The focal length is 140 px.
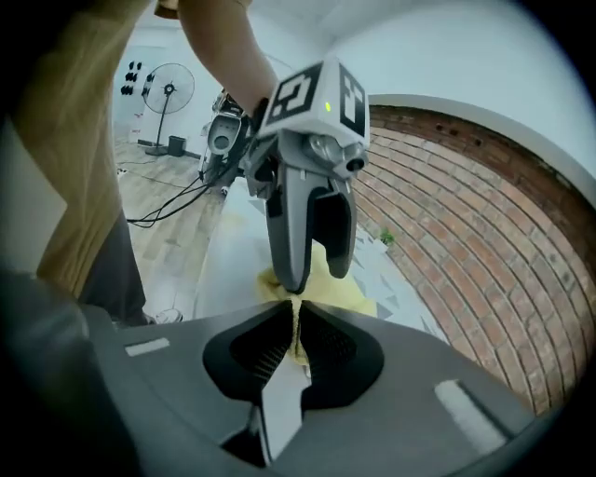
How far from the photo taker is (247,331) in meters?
0.055

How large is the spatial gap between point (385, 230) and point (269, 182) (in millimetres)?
523

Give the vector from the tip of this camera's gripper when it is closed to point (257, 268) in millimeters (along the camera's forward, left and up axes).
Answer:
(80, 52, 4)

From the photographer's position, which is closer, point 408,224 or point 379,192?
point 408,224

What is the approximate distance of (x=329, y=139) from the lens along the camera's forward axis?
0.102 m

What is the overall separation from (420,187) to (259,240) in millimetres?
644

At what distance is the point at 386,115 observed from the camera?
2.030 ft

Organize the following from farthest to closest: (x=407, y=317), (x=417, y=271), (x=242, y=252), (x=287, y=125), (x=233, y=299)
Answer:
(x=417, y=271) → (x=407, y=317) → (x=242, y=252) → (x=233, y=299) → (x=287, y=125)

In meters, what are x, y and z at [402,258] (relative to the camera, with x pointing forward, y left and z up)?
(0.484, -0.412, -0.101)

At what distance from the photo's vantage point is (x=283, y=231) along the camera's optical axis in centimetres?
10.4

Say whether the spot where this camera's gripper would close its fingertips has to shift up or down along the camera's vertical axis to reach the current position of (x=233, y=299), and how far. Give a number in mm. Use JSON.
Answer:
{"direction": "down", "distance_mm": 20}

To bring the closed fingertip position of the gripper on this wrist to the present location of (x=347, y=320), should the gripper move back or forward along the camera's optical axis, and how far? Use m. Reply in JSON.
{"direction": "back", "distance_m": 0.040}

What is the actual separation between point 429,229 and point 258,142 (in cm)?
61.0

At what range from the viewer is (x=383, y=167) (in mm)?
625

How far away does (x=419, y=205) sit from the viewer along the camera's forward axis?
1.503 ft

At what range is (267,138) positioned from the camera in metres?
0.097

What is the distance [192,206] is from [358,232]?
4.902ft

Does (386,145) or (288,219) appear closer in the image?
(288,219)

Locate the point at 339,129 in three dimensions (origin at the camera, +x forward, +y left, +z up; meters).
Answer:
(0.085, -0.028, 0.075)

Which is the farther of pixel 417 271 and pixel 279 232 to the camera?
pixel 417 271

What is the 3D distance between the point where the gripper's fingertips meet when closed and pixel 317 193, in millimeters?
91

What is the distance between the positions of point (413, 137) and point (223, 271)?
0.886 m

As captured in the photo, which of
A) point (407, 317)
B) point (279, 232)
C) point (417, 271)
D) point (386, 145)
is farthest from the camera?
point (386, 145)

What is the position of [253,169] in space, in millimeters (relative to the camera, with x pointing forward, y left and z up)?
(110, 40, 55)

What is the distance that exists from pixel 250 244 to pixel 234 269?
5.7cm

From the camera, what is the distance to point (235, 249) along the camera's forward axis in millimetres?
192

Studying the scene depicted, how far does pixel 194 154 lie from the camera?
6.523 feet
